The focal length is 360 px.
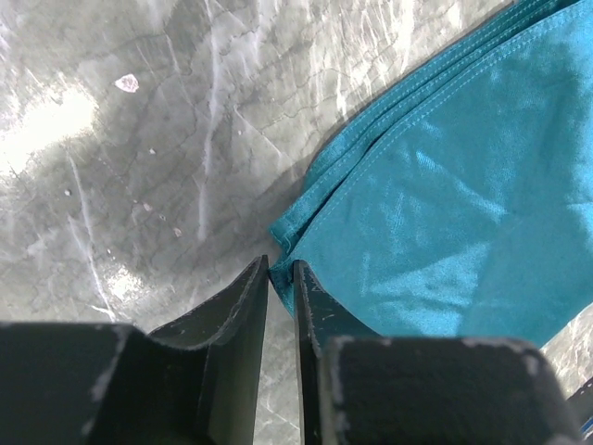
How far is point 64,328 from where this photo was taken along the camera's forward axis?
0.034m

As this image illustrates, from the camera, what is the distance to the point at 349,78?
0.523 feet

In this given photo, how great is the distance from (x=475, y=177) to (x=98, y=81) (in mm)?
186

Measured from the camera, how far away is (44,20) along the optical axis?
11.4 centimetres

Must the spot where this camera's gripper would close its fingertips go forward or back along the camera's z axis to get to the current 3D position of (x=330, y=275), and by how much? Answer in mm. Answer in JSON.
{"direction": "forward", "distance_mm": 35}

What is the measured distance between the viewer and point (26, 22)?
112 mm

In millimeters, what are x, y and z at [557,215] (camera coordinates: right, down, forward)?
(174, -6, 239)

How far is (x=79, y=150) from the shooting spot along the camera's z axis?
0.423 feet

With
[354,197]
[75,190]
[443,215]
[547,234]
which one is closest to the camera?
[75,190]

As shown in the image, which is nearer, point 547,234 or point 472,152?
point 472,152

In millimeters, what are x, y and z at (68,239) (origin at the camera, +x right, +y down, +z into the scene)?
(-87, 6, 137)

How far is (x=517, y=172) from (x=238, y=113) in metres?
0.168

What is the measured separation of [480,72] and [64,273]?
0.208m

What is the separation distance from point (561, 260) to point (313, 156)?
0.697 feet

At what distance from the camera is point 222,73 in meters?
0.139

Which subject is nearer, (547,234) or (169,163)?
(169,163)

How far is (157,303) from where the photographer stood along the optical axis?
6.26 inches

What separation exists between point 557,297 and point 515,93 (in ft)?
0.547

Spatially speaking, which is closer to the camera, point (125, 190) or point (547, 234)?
point (125, 190)

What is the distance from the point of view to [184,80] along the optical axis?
0.442 feet

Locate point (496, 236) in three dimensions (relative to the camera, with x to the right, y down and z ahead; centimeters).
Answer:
(12.5, 0.7, 22.4)

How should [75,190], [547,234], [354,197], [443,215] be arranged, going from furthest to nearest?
[547,234] > [443,215] > [354,197] > [75,190]

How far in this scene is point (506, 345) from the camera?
33 millimetres

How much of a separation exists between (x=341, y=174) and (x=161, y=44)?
0.089 meters

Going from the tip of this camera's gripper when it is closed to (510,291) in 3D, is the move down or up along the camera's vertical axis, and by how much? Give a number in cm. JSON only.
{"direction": "down", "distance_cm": 2.8}

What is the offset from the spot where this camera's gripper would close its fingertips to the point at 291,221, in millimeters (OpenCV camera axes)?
(4, -19, 17)

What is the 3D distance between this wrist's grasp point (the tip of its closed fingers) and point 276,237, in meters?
0.023
